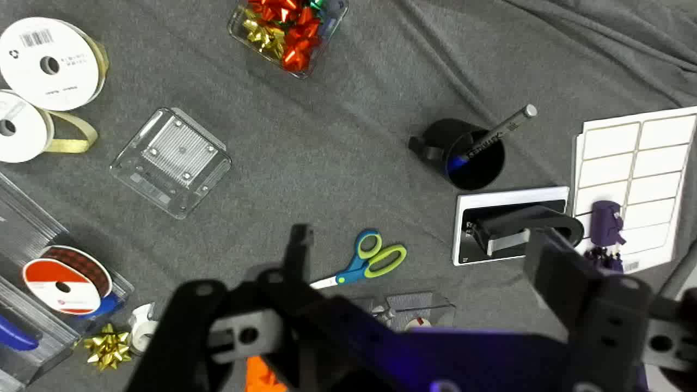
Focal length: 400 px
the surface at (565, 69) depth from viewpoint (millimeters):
611
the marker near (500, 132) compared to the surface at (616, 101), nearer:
marker near (500, 132)
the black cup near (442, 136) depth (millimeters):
550
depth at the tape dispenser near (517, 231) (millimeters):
621
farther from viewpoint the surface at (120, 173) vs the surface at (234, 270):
surface at (234, 270)
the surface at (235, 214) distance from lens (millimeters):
590
